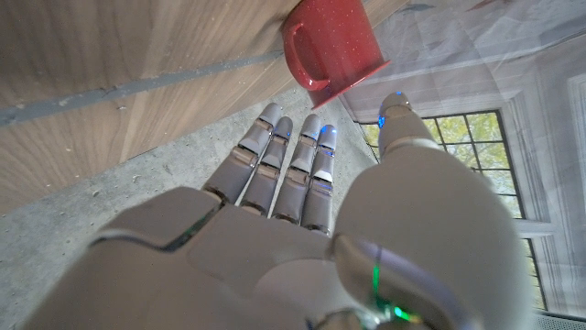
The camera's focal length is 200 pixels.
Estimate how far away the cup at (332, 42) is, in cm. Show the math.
True size ≈ 7.5 cm
Edges: (288, 64), (369, 24)
Size in pixels = √((369 − 288)² + (64 − 24)²) = 90 px
Distance from the camera = focal length × true size ÷ size in pixels = 200 × 7.5 ÷ 90 = 16.7 cm
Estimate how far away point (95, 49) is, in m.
0.10
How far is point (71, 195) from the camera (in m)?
0.27
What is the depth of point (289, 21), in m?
0.18
